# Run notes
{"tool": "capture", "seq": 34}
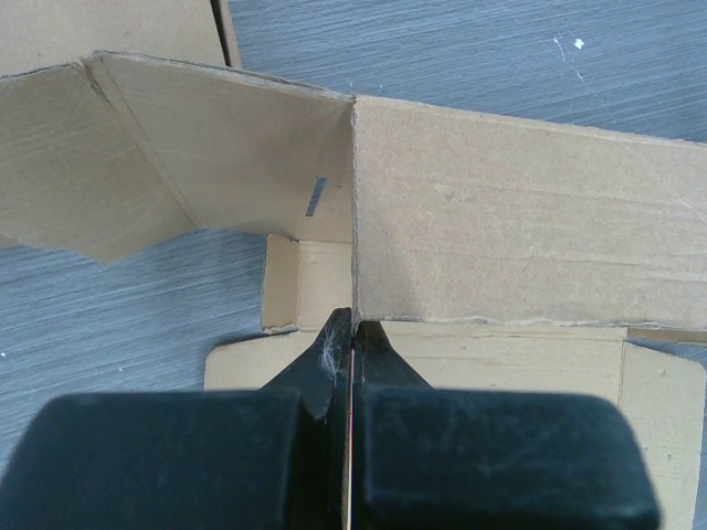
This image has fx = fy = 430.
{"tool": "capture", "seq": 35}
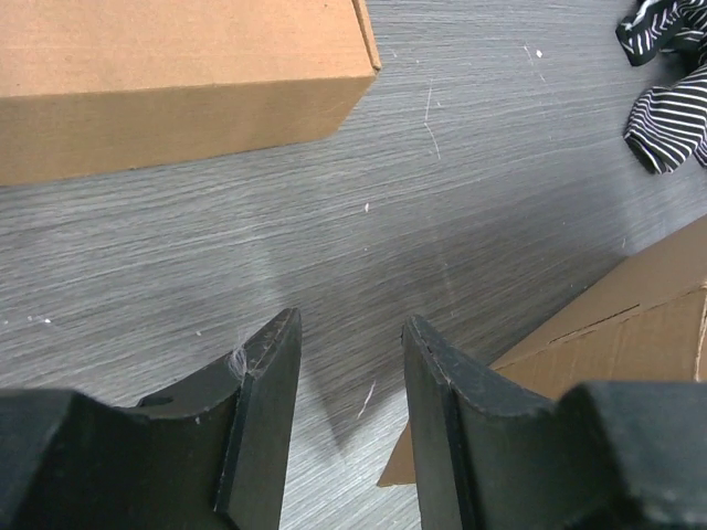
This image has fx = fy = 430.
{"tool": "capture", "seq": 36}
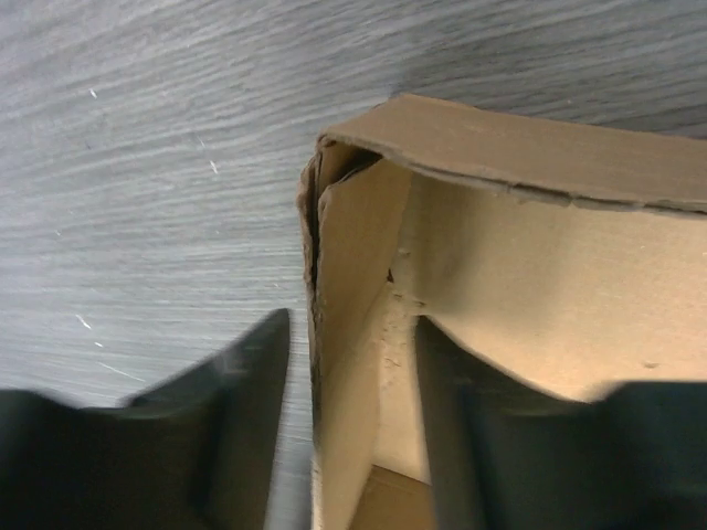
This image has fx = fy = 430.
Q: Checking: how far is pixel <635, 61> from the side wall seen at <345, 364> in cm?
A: 10.4 cm
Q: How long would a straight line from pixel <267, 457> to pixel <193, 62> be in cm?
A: 12.4 cm
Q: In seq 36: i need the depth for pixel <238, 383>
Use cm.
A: 8.6 cm
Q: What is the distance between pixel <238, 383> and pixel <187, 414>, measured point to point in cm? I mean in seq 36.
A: 2.4 cm
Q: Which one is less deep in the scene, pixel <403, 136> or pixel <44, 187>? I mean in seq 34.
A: pixel <403, 136>
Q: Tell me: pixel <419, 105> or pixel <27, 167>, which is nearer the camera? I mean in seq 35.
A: pixel <27, 167>
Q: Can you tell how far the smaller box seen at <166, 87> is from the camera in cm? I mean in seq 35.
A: 16.7 cm
